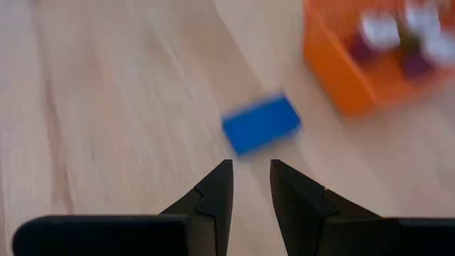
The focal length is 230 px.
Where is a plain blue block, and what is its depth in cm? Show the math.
Position in the image: (261, 124)
Endpoints: (228, 138), (293, 110)
Apparent span = sqrt((293 - 228)**2 + (138 - 110)**2) = 71 px
True span ~ 6.2 cm
Depth = focal length * true span / apparent span = 230 * 6.2 / 71 = 20.1 cm
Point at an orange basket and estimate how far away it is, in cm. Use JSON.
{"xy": [365, 88], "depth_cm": 16.4}
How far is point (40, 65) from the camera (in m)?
0.233
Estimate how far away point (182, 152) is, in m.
0.200
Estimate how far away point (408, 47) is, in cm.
22.7
